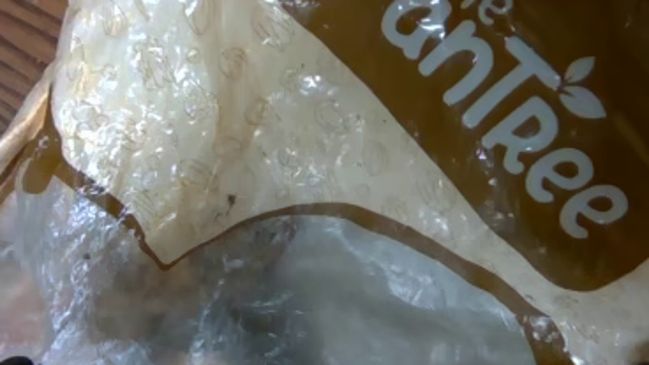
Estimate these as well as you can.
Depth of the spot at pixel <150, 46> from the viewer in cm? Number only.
9.8
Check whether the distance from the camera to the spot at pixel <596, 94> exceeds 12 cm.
No
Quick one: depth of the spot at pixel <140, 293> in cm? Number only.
10.8
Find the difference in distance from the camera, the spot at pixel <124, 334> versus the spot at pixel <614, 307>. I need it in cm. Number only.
2.7
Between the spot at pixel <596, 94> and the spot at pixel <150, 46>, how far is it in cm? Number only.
7.1
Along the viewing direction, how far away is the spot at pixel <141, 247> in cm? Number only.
10.5
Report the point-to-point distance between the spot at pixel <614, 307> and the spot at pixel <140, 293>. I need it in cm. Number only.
8.2
